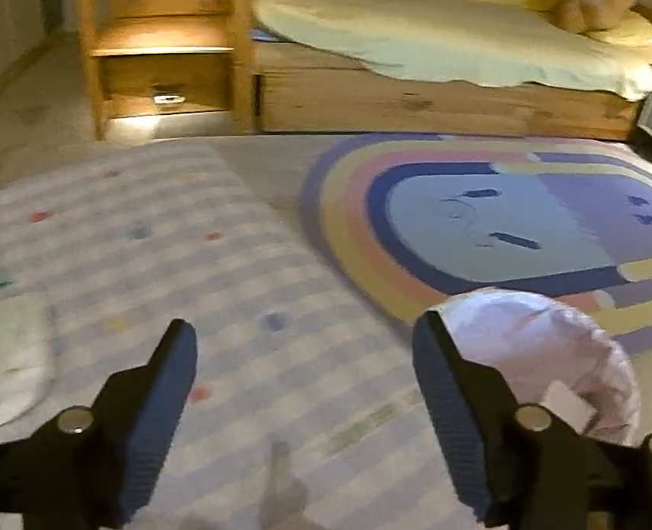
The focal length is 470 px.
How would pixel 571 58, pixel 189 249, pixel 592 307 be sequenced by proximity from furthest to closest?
pixel 571 58 > pixel 592 307 > pixel 189 249

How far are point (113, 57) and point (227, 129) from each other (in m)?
0.431

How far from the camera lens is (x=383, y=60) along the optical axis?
4.103 feet

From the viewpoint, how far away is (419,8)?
145.4cm

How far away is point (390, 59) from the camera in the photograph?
1.251 meters

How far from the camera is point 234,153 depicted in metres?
1.277

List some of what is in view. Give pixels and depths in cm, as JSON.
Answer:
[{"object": "checked tablecloth", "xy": [168, 265], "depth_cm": 32.5}]

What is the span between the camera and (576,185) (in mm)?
1324

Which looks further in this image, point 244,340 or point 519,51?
point 519,51

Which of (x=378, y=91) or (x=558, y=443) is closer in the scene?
(x=558, y=443)

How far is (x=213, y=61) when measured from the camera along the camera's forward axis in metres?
1.321

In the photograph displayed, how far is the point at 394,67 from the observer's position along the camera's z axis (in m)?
1.270

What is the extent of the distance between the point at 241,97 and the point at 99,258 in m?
1.080

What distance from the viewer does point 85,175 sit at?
401 millimetres

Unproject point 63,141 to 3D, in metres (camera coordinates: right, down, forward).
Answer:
(-0.820, -0.370, 1.272)

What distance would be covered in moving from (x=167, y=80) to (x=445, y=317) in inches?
47.95

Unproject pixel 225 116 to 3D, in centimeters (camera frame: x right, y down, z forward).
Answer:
(-32.1, -47.0, 143.3)

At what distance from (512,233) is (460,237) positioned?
15.1 centimetres
